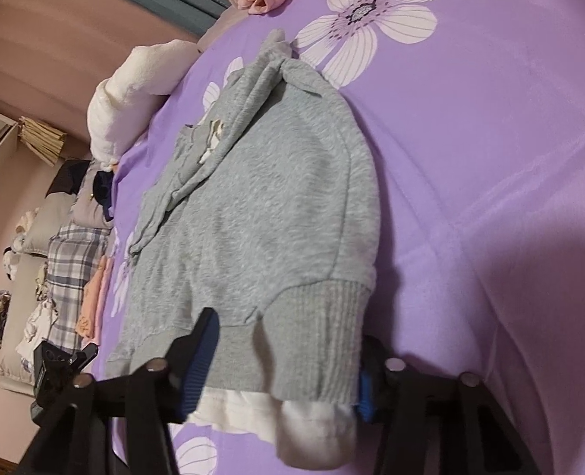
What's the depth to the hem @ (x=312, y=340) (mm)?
Estimated at 86 mm.
